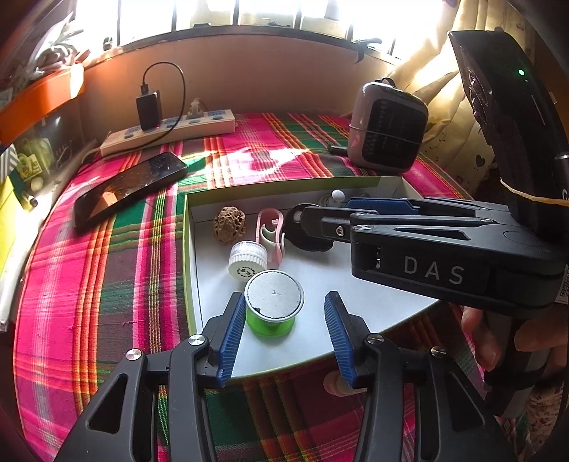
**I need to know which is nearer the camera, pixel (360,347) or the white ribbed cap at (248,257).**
Pixel (360,347)

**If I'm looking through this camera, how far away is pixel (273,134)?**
352 millimetres

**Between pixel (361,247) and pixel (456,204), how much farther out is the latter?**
33 millimetres

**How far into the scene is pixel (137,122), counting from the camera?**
382 millimetres

